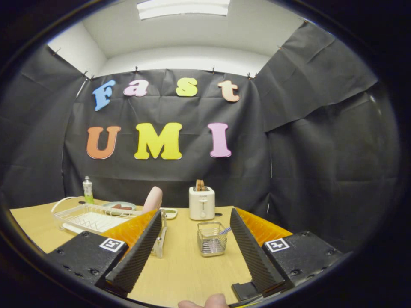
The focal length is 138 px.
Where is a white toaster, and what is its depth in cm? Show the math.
Location: (202, 203)
Opposite edges: (188, 203), (214, 203)
Apparent span = 214 - 188 = 26 px
Actual span ~ 11.8 cm
Distance = focal length * actual span / apparent span = 138 * 11.8 / 26 = 62.6 cm
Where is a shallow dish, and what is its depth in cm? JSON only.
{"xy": [119, 205], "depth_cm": 67.4}
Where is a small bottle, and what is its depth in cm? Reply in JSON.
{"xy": [88, 189], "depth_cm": 57.2}
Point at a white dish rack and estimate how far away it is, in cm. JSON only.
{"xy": [91, 218], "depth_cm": 40.0}
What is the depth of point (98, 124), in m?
0.88
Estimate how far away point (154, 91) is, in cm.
99.8
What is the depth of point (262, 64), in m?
1.15
